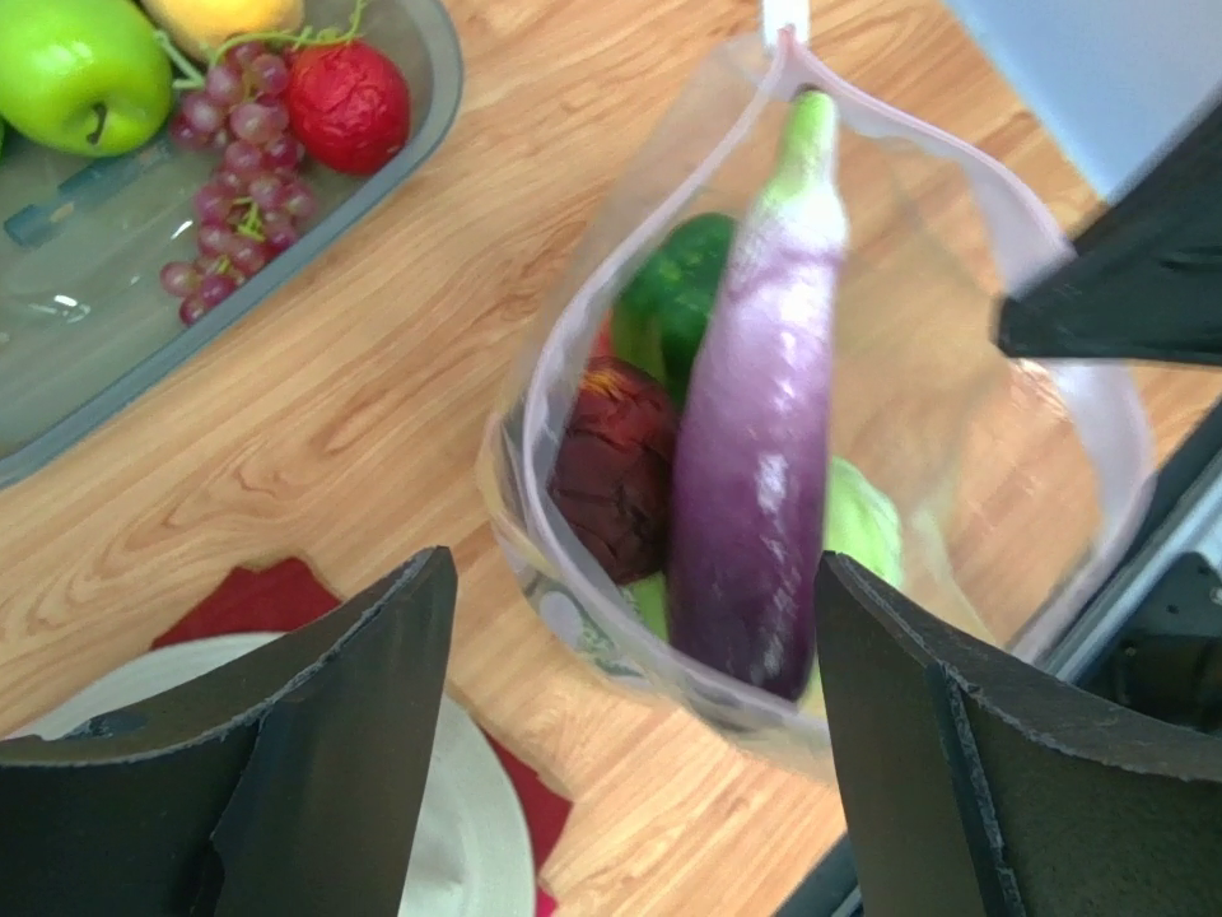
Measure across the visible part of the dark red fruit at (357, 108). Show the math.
True span ≈ 6.2 cm
Edge pixels: (289, 116), (409, 102)
Span in the image = √((409 − 289)² + (116 − 102)²) = 121 px
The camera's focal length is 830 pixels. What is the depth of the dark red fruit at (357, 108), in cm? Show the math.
Distance from the camera = focal length × true span / span in the image = 830 × 6.2 / 121 = 42.5 cm
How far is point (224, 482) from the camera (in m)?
0.432
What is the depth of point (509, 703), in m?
0.449
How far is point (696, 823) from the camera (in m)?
0.463
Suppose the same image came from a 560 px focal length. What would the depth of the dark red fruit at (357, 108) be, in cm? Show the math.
Distance from the camera = focal length × true span / span in the image = 560 × 6.2 / 121 = 28.7 cm
